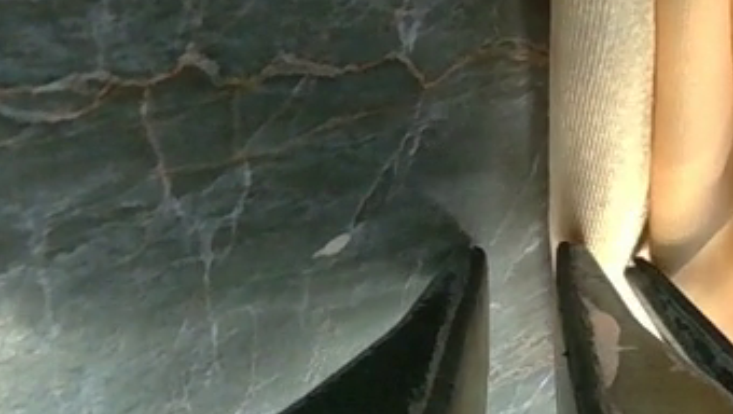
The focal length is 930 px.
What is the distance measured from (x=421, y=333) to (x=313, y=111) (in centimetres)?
2.7

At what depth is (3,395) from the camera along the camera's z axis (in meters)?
0.10

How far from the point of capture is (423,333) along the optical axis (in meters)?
0.10

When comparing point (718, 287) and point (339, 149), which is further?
point (718, 287)

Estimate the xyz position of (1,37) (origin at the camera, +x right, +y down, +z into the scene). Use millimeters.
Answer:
(-26, -13, 73)

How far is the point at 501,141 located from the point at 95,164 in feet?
0.20

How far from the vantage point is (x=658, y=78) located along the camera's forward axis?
12.2cm

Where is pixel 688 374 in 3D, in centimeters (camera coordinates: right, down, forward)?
(3.2, 1.7, 8.9)

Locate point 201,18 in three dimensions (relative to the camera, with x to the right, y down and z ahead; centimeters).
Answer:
(-1.4, -1.6, 8.2)

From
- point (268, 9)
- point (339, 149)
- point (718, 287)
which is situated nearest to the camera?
point (268, 9)

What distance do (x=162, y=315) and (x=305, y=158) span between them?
2.4cm

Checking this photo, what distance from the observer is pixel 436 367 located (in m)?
0.10

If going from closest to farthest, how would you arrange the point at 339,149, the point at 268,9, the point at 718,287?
the point at 268,9, the point at 339,149, the point at 718,287

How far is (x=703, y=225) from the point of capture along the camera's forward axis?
0.16 meters

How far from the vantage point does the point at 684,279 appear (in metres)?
0.17

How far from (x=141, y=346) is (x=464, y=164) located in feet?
0.15

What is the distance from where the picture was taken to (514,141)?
131 mm

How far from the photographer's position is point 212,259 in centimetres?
10.9

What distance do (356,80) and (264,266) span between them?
0.092 ft

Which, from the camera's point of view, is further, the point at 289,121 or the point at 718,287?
the point at 718,287

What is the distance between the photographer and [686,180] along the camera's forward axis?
146 mm
